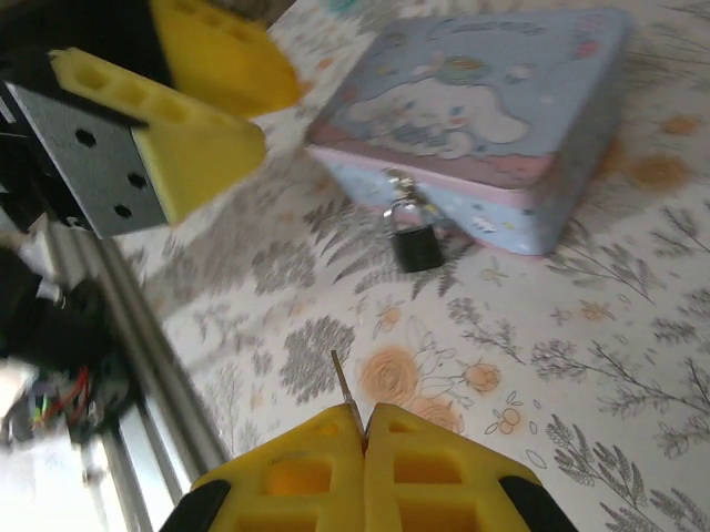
Operator: Find the depth of the surface at [511, 118]. Report lengths in millimeters.
Robot: 230 millimeters
Operator: Looking at this photo, what's the depth of the surface at [205, 24] in millimeters?
Robot: 163 millimeters
Operator: what is distance of the surface at [652, 501] to the camera
Report lengths in millimeters.
Robot: 187 millimeters
Operator: Is the surface at [284, 218] nearer the camera than the surface at [323, 81], or is it the reverse?
Robot: the surface at [284, 218]
